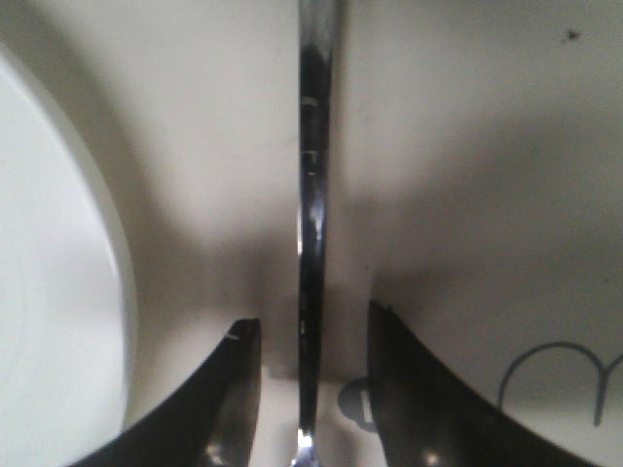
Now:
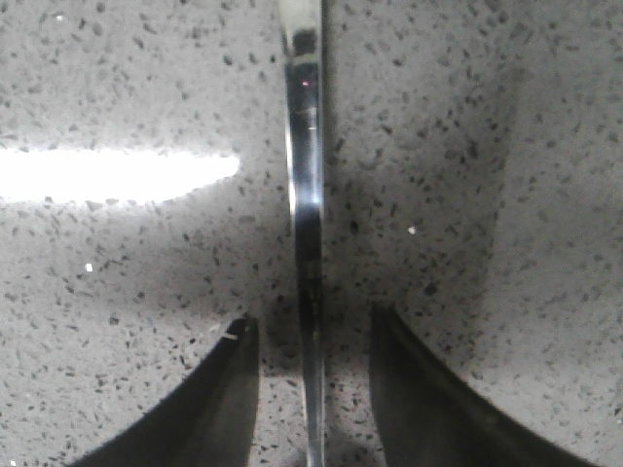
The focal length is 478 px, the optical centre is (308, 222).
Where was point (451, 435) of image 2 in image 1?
on the gripper
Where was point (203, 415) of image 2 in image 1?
on the gripper
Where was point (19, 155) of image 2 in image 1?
out of view
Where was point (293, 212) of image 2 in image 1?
moved
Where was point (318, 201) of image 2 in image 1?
moved
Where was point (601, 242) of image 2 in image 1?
out of view
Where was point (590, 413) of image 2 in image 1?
out of view
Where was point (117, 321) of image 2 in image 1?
out of view
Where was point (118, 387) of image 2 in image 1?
out of view
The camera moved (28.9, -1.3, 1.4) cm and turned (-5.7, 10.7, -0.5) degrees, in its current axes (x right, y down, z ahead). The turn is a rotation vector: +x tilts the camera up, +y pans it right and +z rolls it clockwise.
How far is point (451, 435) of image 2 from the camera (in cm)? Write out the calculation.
Match in image 1: it moves with the camera, so can't triangulate
Estimated depth: about 6.7 cm
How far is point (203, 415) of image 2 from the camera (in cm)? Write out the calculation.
Match in image 1: it moves with the camera, so can't triangulate
Estimated depth: about 7.3 cm
